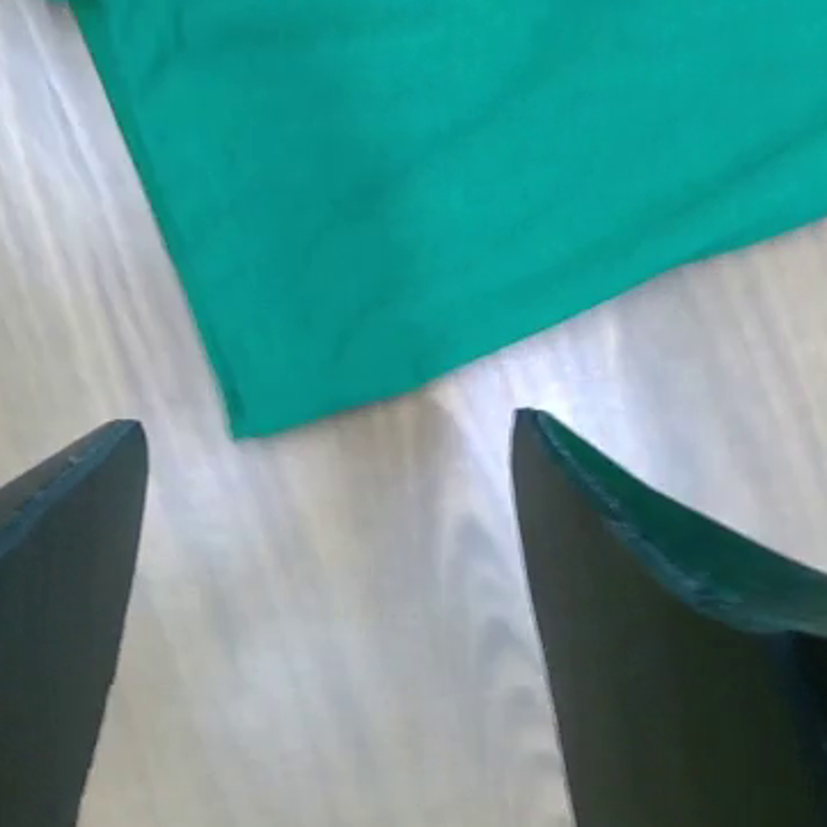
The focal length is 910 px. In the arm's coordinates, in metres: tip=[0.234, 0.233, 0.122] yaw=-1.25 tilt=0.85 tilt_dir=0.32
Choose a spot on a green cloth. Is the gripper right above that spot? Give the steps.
Green cloth: at (473, 44)
Going straight down, the gripper lands at: (340, 379)
Offset right in the picture ≈ 0.036 m
Offset up in the picture ≈ 0.086 m
Picture right, in the arm's axes = (cos(yaw), sin(yaw)) = (cos(-1.25), sin(-1.25)) = (0.315, -0.949)
Picture up, in the arm's axes = (-sin(yaw), cos(yaw)) = (0.949, 0.315)
Move = offset right * picture right + offset up * picture up = 0.036 * (0.315, -0.949) + 0.086 * (0.949, 0.315) = (0.093, -0.007) m
Target = tip + move = (0.234, 0.233) + (0.093, -0.007) = (0.327, 0.226) m
Length of the move = sqrt(0.093^2 + (-0.007)^2) = 0.093 m
Lined up (within 0.02 m)? 0.093 >= 0.02, so no
